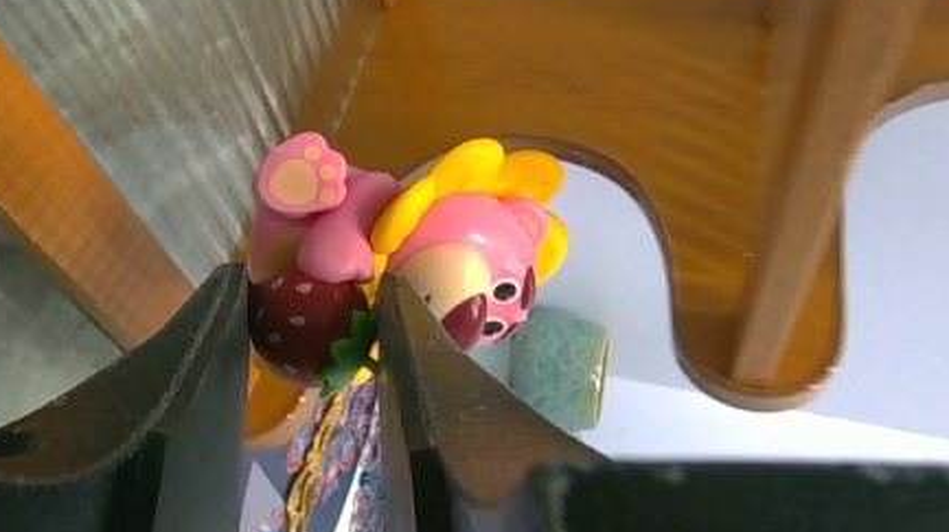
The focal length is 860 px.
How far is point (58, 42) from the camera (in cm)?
19.0
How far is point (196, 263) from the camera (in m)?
0.255
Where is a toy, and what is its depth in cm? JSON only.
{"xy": [472, 235], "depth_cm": 14.7}
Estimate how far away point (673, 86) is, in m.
0.272
